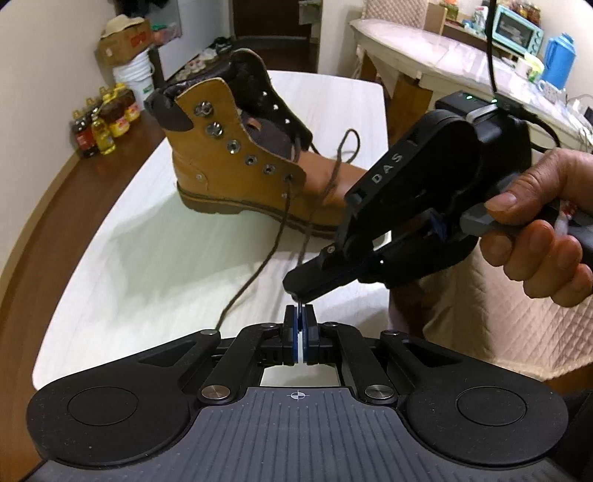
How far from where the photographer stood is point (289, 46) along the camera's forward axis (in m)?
2.44

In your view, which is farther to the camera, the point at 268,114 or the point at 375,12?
the point at 375,12

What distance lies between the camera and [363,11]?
1.18m

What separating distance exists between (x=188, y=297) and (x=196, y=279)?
1.00 inches

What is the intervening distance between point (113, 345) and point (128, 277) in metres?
0.09

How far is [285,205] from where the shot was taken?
0.920 feet

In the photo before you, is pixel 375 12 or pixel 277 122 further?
pixel 375 12

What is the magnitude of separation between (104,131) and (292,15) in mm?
2413

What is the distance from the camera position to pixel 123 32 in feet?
3.70

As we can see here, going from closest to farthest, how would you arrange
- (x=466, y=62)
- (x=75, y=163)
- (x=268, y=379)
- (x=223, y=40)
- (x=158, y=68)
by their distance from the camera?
(x=268, y=379)
(x=466, y=62)
(x=75, y=163)
(x=158, y=68)
(x=223, y=40)

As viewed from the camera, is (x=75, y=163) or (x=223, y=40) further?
(x=223, y=40)

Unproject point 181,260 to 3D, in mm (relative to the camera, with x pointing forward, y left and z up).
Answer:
(328, 139, -24)

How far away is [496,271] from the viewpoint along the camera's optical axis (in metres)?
0.55

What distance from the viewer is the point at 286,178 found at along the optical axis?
0.25 metres

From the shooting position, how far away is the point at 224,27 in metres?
2.42

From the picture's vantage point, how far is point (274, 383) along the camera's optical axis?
0.25 meters

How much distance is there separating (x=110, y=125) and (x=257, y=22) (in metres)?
2.25

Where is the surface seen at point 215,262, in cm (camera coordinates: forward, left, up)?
(32.7, 9.2, -2.6)

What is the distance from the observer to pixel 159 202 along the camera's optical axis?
0.38m

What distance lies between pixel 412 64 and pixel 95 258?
770 mm

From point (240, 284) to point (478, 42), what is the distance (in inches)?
79.22

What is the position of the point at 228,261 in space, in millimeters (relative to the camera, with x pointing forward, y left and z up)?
(328, 76, -24)

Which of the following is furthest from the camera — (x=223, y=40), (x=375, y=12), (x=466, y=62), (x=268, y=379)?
(x=223, y=40)
